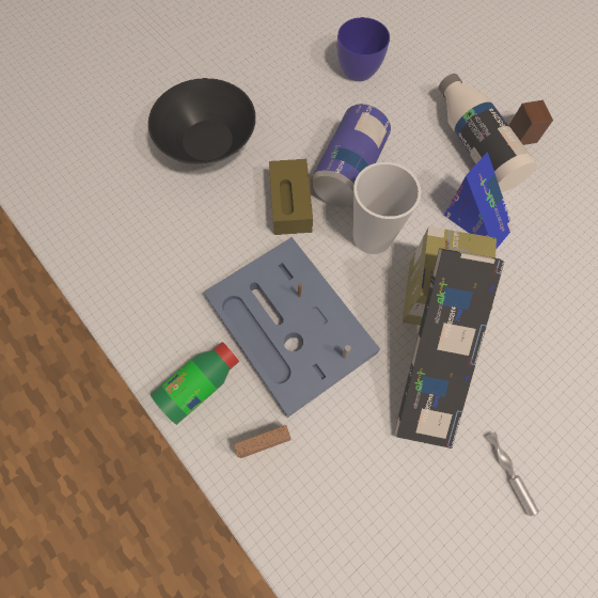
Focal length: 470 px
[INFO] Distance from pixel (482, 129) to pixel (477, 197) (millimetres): 110 mm
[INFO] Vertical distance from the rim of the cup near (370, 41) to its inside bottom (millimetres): 56 mm
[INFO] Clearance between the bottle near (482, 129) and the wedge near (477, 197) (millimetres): 16 mm
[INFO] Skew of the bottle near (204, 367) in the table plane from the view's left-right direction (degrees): 43°
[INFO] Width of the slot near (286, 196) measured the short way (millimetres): 15 mm
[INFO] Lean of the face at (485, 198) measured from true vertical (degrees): 43°
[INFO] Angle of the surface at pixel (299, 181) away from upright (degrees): 90°
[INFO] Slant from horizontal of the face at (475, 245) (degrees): 0°
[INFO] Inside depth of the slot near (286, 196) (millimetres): 9 mm
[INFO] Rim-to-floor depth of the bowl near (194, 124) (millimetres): 40 mm
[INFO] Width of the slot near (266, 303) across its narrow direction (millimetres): 11 mm
